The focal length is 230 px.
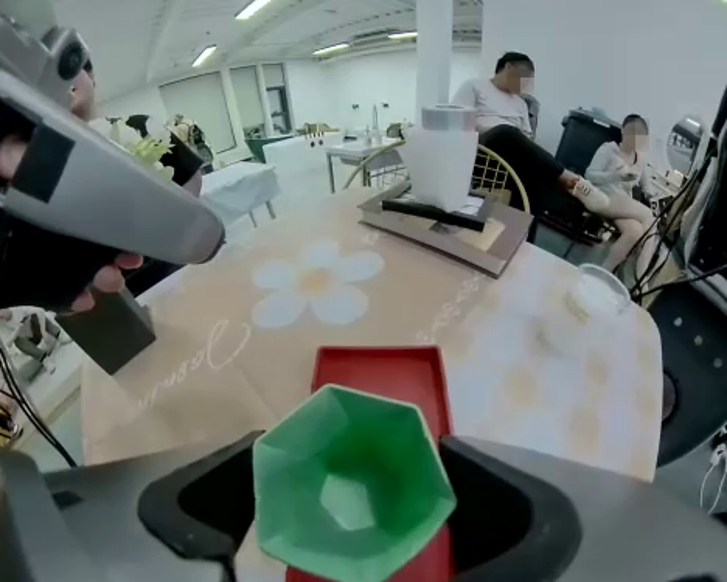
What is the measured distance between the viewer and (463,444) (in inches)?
3.17

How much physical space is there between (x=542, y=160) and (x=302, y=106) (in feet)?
16.108

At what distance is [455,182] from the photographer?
0.290 m

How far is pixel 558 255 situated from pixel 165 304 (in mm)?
2122

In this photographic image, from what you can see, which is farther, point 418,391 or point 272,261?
point 272,261

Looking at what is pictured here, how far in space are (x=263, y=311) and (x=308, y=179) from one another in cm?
368.4

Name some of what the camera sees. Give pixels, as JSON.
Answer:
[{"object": "green hexagonal cup", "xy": [356, 485]}]

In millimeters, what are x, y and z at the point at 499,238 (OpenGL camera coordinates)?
(176, 71, -283)

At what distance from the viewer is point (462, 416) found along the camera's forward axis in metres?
0.157

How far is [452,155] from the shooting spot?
26.8 centimetres

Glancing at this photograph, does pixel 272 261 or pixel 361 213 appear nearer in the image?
pixel 272 261

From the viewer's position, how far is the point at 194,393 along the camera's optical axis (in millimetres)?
177

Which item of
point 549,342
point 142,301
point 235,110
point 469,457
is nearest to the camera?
point 469,457

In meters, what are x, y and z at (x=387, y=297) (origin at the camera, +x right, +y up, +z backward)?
(0.027, -0.007, -0.259)

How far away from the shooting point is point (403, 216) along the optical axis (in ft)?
1.109

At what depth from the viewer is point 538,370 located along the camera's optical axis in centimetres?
17.9

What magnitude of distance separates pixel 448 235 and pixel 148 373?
1.299ft

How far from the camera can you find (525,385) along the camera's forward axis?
0.558 ft
